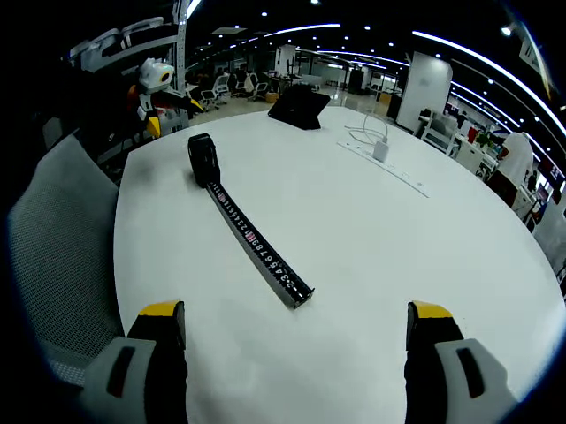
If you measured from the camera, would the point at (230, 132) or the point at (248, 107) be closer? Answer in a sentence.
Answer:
In this photo, of the point at (230, 132) and the point at (248, 107), the one closer to the camera is the point at (230, 132).
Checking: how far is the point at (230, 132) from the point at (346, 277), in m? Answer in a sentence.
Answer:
In the real scene, the point at (230, 132) and the point at (346, 277) are separated by 0.531 m, point to point.
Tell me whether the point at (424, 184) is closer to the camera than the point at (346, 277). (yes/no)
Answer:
no
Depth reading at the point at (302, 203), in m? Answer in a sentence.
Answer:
The point at (302, 203) is at a depth of 0.295 m.
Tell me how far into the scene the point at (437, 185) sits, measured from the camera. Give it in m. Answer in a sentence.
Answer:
The camera sees the point at (437, 185) at a depth of 0.401 m.
